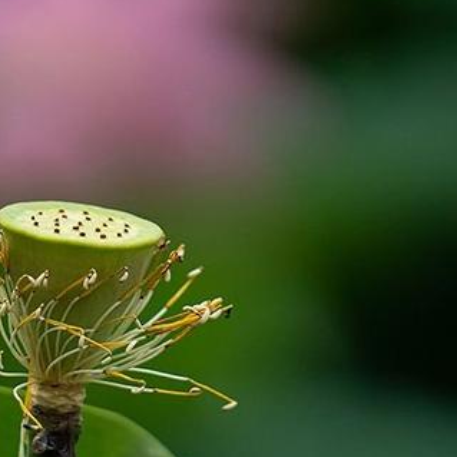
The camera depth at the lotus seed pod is 729 millimetres.
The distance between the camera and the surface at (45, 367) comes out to 746 millimetres.
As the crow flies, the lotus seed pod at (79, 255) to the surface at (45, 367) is 37 millimetres.
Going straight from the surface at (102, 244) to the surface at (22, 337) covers 49 millimetres.
